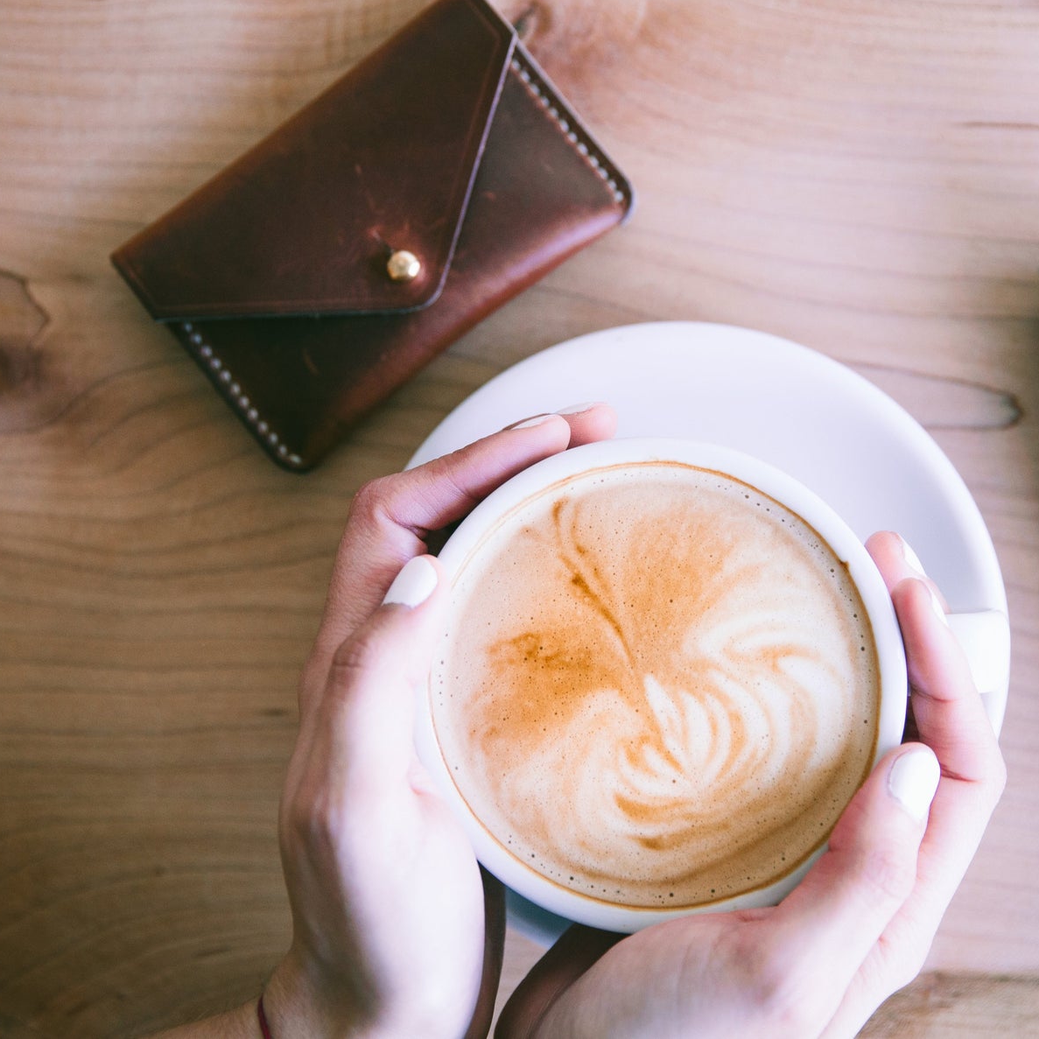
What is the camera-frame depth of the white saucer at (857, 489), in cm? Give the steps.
Edges: (635, 323), (631, 931)
Actual span across the line of sight ≈ 15.4 cm
Apparent span = √((635 − 631)² + (931 − 323)²) = 608 px
Focal length ≈ 1880 px
Depth = focal length × actual span ÷ apparent span = 1880 × 15.4 ÷ 608 = 47.6 cm
